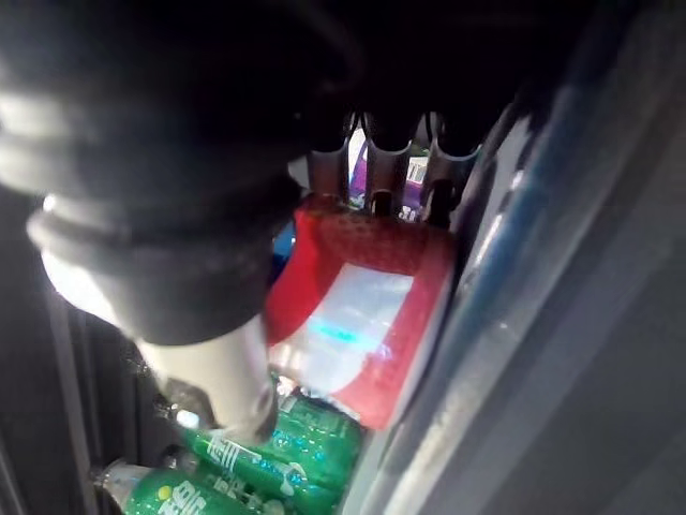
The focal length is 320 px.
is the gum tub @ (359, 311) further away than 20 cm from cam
No.
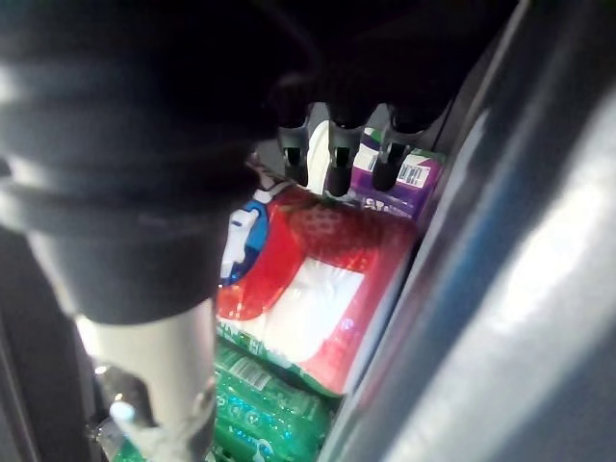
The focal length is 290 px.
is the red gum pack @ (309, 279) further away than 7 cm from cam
Yes.
